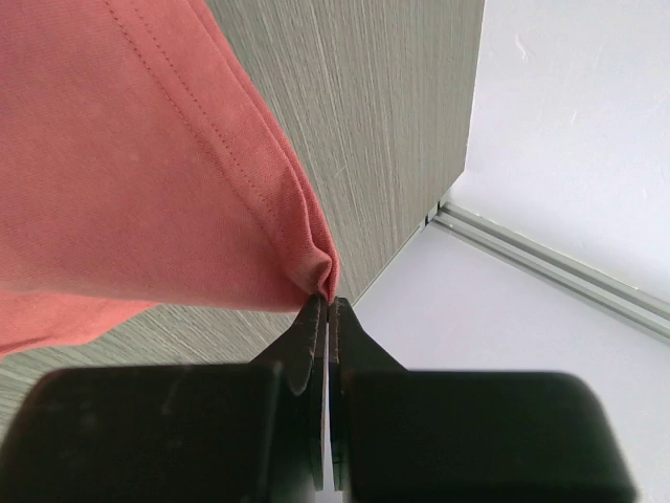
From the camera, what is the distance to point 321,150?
10.61 inches

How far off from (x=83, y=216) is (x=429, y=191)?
36.9 centimetres

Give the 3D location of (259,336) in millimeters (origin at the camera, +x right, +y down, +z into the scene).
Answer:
(-61, 67, 320)

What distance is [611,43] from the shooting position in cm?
31.2

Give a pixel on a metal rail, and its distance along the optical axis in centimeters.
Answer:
(566,262), 50.4 centimeters

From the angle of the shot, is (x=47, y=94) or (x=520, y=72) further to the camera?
(x=520, y=72)

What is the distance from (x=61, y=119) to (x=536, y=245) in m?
0.52

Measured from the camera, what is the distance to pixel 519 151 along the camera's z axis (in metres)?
0.44

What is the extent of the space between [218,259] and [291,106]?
10.8 cm

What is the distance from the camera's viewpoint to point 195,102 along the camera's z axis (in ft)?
0.50

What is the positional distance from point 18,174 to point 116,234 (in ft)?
0.11

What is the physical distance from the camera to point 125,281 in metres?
0.15

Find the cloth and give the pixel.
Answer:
(136,178)

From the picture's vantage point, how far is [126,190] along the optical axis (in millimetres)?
150

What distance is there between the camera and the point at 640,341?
461 millimetres

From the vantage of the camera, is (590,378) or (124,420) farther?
(590,378)

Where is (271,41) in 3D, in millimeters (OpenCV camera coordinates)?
(-32, -102, 198)

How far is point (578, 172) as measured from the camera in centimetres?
41.2
